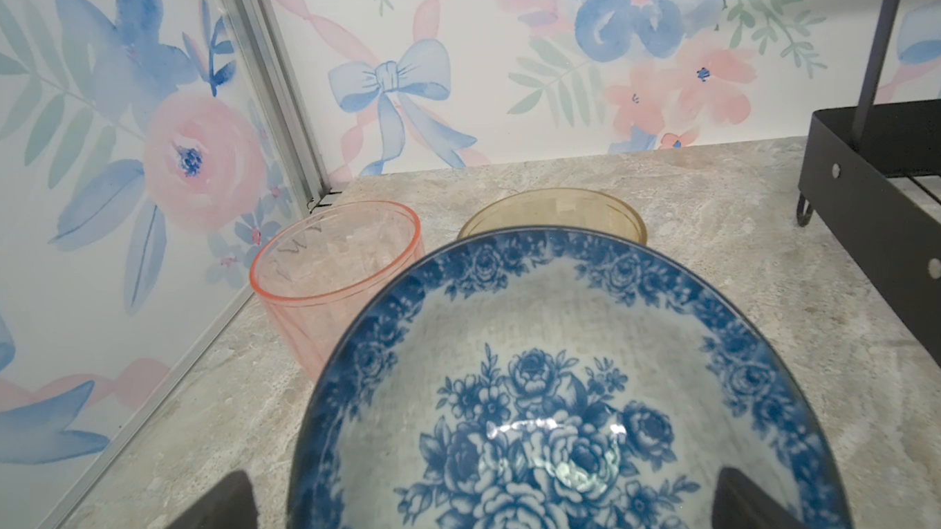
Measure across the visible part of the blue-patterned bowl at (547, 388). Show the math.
Actual size: about 12.1 cm
Edge pixels: (301, 429), (819, 429)
Apparent size = 819 - 301 = 518 px
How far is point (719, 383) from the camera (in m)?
0.123
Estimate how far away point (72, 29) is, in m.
0.324
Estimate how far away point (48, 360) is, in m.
0.295
